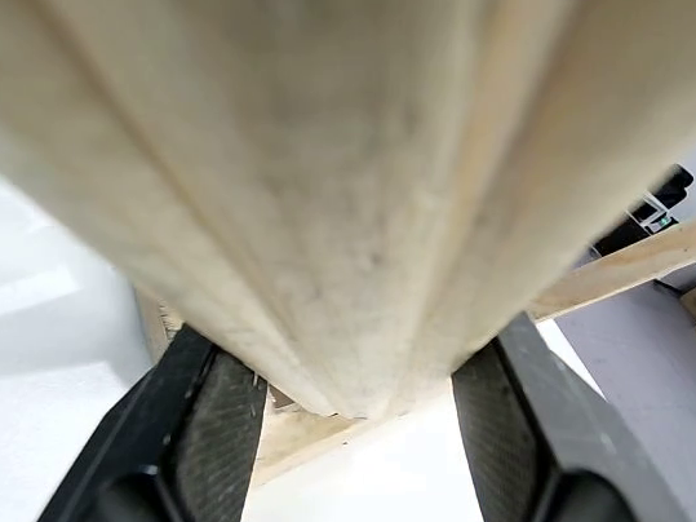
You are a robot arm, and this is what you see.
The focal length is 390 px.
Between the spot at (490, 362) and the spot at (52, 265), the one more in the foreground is the spot at (490, 362).
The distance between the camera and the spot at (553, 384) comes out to 5.8 cm.
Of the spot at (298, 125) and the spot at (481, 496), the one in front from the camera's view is the spot at (298, 125).
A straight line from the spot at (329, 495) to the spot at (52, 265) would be 15.7 cm long.
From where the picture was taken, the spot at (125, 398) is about 6.1 cm away.
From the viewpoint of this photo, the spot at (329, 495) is 16.9 cm away.
